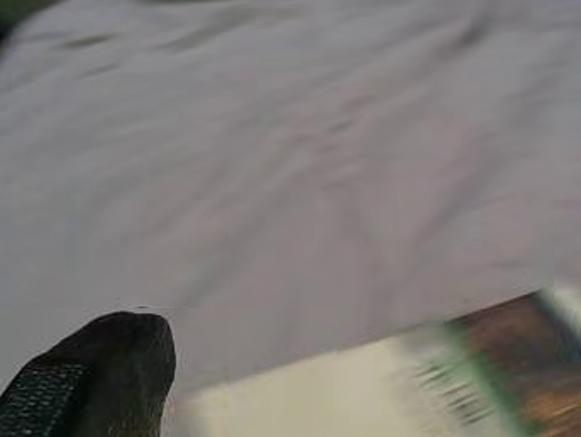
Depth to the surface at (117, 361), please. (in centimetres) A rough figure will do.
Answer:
8 centimetres
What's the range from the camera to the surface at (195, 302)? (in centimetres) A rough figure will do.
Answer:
51 centimetres
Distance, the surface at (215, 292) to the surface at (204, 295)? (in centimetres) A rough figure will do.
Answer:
1 centimetre
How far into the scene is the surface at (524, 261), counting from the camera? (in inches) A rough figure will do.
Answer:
20 inches
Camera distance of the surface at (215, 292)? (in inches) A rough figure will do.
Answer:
20 inches
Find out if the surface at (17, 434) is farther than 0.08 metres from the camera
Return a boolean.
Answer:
false
